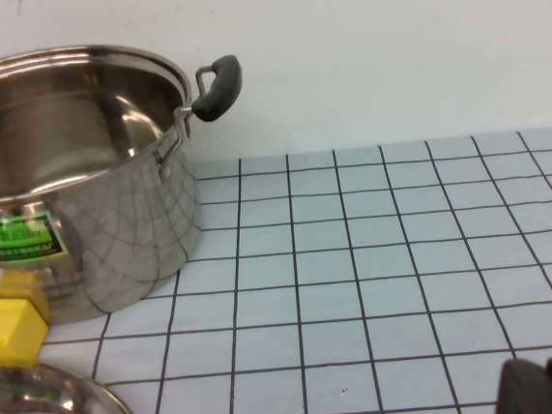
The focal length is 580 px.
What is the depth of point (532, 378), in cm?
10.4
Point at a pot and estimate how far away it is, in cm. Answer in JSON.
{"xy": [100, 207], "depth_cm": 37.6}
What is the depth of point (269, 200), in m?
0.552
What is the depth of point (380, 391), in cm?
38.3
